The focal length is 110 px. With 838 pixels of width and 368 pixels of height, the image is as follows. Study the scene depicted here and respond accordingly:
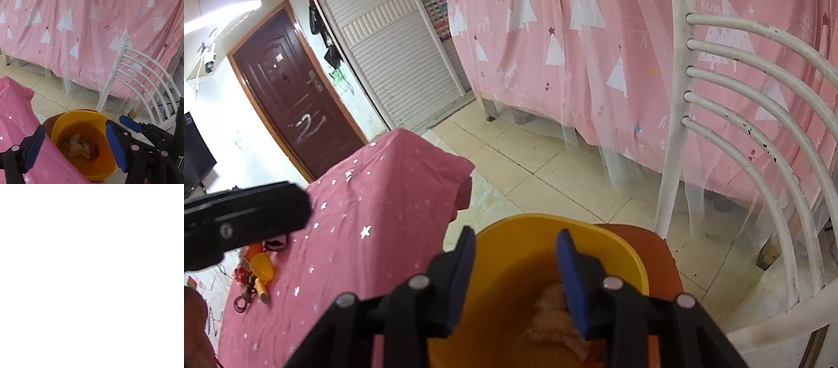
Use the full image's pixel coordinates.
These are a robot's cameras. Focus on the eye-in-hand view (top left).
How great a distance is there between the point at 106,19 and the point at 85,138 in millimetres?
871

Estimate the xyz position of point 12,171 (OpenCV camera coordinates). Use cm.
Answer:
(-4.5, 4.7, 3.9)

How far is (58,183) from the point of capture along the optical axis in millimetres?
129

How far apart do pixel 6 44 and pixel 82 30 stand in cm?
109.4

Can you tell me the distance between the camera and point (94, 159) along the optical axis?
1.347ft

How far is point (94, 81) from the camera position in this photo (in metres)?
0.968

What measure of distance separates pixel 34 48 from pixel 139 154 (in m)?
1.249

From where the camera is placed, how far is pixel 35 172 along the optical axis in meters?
0.131

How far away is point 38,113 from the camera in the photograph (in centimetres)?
98.6

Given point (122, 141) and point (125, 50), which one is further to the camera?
point (125, 50)

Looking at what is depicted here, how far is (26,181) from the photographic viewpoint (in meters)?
0.114

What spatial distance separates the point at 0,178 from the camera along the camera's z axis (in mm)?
96

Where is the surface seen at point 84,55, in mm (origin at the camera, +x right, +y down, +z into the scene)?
(-60, -310, 903)

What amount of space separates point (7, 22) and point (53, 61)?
0.856 m

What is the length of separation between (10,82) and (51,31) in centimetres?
84.2

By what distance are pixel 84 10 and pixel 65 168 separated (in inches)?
36.75

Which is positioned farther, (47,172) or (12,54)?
(12,54)

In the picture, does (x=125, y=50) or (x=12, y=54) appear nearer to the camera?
(x=125, y=50)

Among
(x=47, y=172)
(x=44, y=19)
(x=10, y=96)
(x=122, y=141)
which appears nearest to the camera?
(x=122, y=141)

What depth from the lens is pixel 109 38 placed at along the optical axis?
0.861 meters

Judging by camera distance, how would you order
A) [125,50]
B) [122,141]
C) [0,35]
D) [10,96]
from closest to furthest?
[122,141] < [10,96] < [125,50] < [0,35]

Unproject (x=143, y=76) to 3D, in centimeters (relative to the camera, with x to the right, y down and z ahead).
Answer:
(19.8, -6.1, 38.4)

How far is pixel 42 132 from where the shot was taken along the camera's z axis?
97 millimetres
